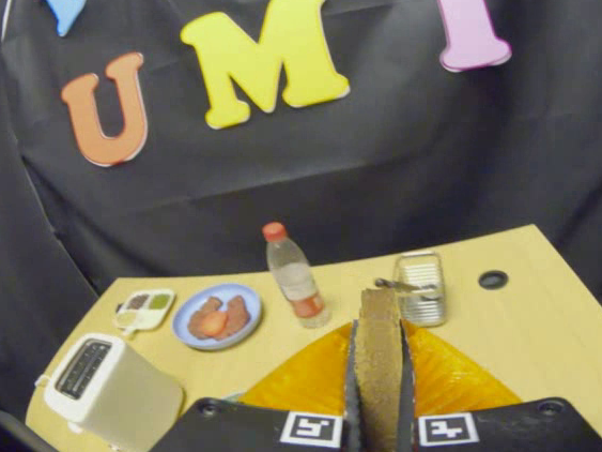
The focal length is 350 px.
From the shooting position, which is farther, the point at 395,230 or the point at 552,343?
the point at 395,230

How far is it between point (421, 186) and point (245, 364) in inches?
23.51

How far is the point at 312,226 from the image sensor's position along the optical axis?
0.88 m

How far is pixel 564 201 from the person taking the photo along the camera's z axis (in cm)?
71.8

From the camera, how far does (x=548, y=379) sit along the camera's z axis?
326mm

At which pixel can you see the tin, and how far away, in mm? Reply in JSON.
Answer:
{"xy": [421, 288], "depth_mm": 508}

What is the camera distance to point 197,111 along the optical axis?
2.612 ft

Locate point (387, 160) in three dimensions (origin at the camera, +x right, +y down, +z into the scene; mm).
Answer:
(197, -172, 760)

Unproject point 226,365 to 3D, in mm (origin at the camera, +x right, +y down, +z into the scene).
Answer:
(-150, 292, 570)

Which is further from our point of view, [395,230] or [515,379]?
[395,230]

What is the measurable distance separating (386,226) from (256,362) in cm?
50.1

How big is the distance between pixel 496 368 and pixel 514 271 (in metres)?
0.24

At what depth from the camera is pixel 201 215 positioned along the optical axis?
921mm

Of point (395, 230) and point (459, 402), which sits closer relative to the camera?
point (459, 402)

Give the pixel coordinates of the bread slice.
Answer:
[379,368]

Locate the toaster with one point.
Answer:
(112,395)

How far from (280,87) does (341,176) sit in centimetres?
27.9

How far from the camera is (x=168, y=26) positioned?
0.69m

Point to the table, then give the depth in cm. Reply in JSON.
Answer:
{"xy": [548, 336], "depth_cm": 38.8}

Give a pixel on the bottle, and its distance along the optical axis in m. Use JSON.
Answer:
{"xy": [294, 277], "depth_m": 0.544}

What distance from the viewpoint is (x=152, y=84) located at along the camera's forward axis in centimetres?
77.5

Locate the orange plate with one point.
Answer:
(456, 383)

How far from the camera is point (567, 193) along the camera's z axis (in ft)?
2.31
